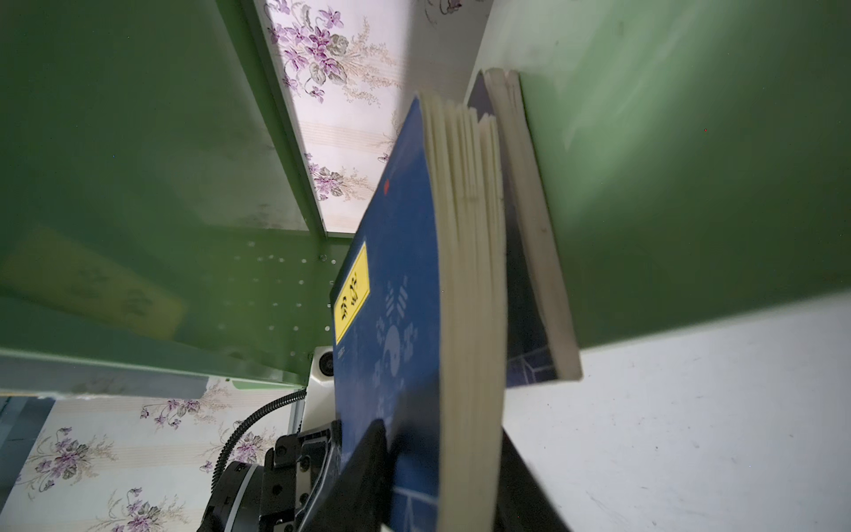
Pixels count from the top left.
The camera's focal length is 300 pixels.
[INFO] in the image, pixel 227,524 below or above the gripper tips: Below.
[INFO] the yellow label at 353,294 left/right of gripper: Left.
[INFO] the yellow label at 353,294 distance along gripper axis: 0.061 m.
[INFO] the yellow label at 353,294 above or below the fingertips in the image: Above.
